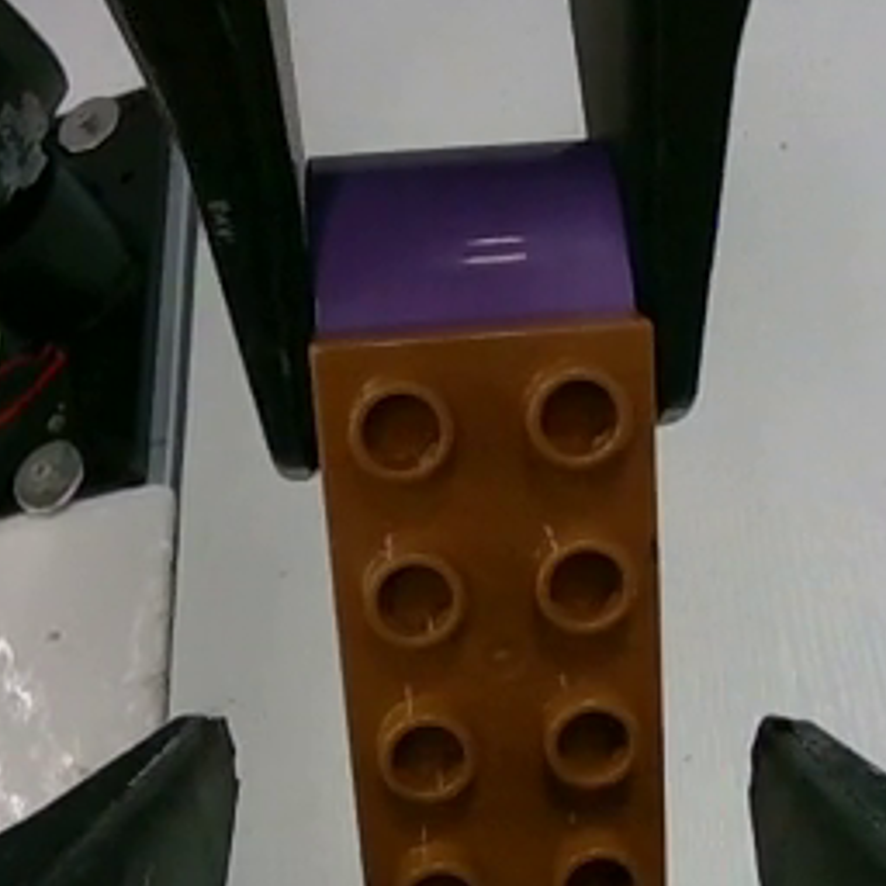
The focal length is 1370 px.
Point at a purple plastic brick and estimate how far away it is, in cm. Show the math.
Position in the image: (434, 240)
Endpoints: (317, 249), (625, 228)
Size in the image = √((625 − 317)² + (249 − 228)²) = 309 px
Actual size ≈ 3.1 cm
Distance from the camera = focal length × actual size ÷ size in the image = 1370 × 3.1 ÷ 309 = 13.7 cm
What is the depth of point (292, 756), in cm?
43.4
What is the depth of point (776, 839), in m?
0.135
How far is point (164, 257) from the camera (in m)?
0.542
